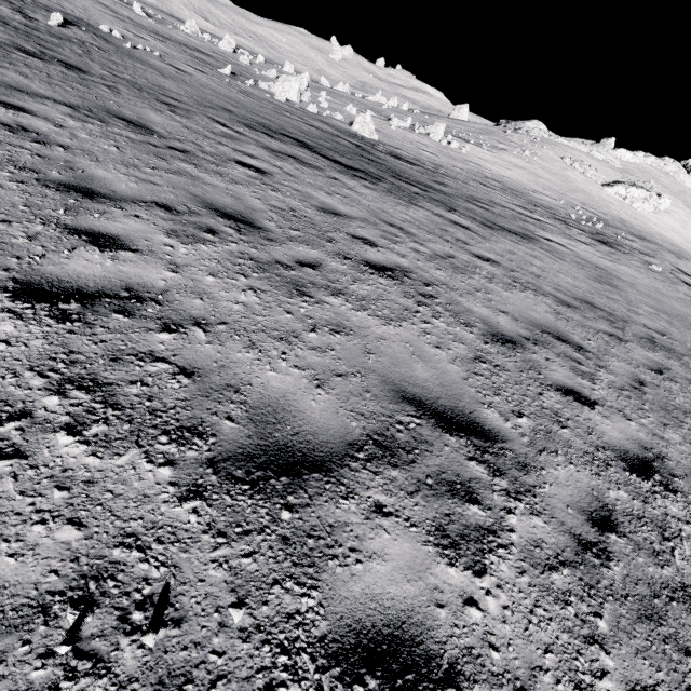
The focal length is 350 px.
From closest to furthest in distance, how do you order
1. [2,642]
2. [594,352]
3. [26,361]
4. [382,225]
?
[2,642] → [26,361] → [594,352] → [382,225]

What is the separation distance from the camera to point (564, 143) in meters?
59.9

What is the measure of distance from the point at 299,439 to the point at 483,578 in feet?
4.71

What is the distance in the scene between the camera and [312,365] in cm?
311

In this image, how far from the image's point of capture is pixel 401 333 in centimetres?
416

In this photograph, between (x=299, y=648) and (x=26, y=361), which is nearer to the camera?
(x=299, y=648)

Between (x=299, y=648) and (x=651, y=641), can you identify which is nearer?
(x=299, y=648)

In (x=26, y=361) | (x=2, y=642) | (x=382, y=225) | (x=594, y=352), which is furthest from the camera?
(x=382, y=225)

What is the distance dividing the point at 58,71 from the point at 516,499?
1187 cm

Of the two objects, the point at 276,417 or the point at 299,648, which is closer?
the point at 299,648

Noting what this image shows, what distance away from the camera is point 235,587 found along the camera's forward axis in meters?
1.66

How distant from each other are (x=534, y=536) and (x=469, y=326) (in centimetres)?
304

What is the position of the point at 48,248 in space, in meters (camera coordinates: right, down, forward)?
(-2.62, -0.85, 3.05)

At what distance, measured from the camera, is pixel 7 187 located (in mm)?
3555

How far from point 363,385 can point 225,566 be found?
1778 millimetres

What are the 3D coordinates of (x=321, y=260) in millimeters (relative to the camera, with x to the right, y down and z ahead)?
(-349, -1216, 4957)

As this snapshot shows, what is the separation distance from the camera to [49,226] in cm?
330

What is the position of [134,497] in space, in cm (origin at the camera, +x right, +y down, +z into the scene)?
(-110, 79, 179)

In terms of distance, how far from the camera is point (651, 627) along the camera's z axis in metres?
2.29

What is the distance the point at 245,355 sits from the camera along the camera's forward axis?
2900 mm

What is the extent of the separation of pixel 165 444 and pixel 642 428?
5.55m

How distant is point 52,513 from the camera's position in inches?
63.9

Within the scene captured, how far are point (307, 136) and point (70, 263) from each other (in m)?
13.0
